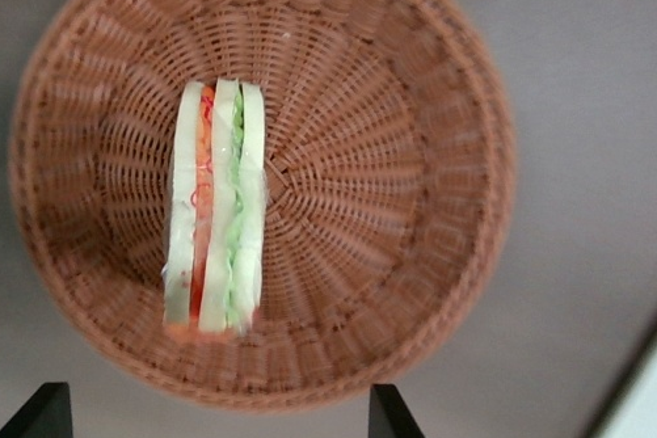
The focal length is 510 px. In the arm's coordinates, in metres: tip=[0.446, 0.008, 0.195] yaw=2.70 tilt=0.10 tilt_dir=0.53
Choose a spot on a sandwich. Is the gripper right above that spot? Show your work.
Sandwich: pixel (217, 209)
Where the gripper would land: (246, 288)
Offset right in the image ≈ -0.016 m
Offset up in the image ≈ 0.037 m
Image right, in the arm's axes = (cos(yaw), sin(yaw)) = (cos(2.70), sin(2.70)) = (-0.904, 0.427)
Image up, in the arm's axes = (-sin(yaw), cos(yaw)) = (-0.427, -0.904)
Move = offset right × image right + offset up × image up = -0.016 × (-0.904, 0.427) + 0.037 × (-0.427, -0.904) = (-0.001, -0.040) m
Goal = tip + move = (0.446, 0.008) + (-0.001, -0.040) = (0.445, -0.032) m
Distance to move = √((-0.001)² + (-0.040)²) = 0.040 m
Lined up (within 0.02 m)? 0.040 ≥ 0.02, so no
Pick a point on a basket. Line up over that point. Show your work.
Basket: pixel (429, 64)
Where the gripper would land: (246, 288)
Offset right in the image ≈ 0.101 m
Offset up in the image ≈ 0.110 m
Image right, in the arm's axes = (cos(yaw), sin(yaw)) = (cos(2.70), sin(2.70)) = (-0.904, 0.427)
Image up, in the arm's axes = (-sin(yaw), cos(yaw)) = (-0.427, -0.904)
Move = offset right × image right + offset up × image up = 0.101 × (-0.904, 0.427) + 0.110 × (-0.427, -0.904) = (-0.138, -0.056) m
Goal = tip + move = (0.446, 0.008) + (-0.138, -0.056) = (0.308, -0.048) m
Distance to move = √((-0.138)² + (-0.056)²) = 0.149 m
Lined up before moving (within 0.02 m)? 0.149 ≥ 0.02, so no
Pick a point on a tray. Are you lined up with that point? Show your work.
Tray: pixel (641, 433)
Where the gripper would land: (246, 288)
Offset right in the image ≈ 0.293 m
Offset up in the image ≈ -0.160 m
Image right, in the arm's axes = (cos(yaw), sin(yaw)) = (cos(2.70), sin(2.70)) = (-0.904, 0.427)
Image up, in the arm's axes = (-sin(yaw), cos(yaw)) = (-0.427, -0.904)
Move = offset right × image right + offset up × image up = 0.293 × (-0.904, 0.427) + (-0.160) × (-0.427, -0.904) = (-0.197, 0.270) m
Goal = tip + move = (0.446, 0.008) + (-0.197, 0.270) = (0.249, 0.278) m
Distance to move = √((-0.197)² + 0.270²) = 0.334 m
Lined up (within 0.02 m)? 0.334 ≥ 0.02, so no
